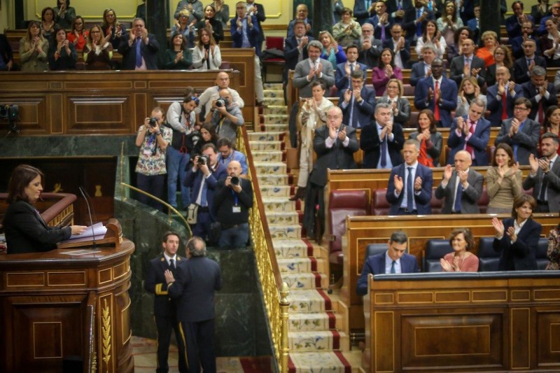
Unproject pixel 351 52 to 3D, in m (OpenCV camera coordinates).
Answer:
(0.80, -1.49, 10.57)

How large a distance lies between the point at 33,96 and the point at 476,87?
5117mm

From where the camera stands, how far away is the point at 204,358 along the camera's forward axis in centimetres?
804

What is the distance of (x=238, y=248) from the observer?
9.41 meters

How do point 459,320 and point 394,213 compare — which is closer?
point 459,320

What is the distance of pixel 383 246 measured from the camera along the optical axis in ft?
24.7

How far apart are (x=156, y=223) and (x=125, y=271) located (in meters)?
4.09

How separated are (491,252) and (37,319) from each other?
381cm

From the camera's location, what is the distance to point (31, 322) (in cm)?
553

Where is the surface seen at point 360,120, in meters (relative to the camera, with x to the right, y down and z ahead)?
(0.84, -0.68, 9.87)

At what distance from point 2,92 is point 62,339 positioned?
20.7ft

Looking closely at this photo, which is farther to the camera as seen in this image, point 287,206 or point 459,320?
point 287,206

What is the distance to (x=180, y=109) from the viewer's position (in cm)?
1055

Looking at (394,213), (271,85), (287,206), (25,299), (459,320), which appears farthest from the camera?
(271,85)

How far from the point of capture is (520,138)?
927 cm

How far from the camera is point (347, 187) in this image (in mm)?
8680

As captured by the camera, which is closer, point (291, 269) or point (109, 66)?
point (291, 269)

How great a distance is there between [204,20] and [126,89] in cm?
200

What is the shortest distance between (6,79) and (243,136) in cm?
309

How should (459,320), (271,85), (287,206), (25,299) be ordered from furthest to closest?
1. (271,85)
2. (287,206)
3. (459,320)
4. (25,299)

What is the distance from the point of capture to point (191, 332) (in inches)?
314

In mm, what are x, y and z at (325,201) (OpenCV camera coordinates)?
(423, 136, 8766)

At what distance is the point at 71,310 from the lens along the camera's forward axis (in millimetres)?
5559
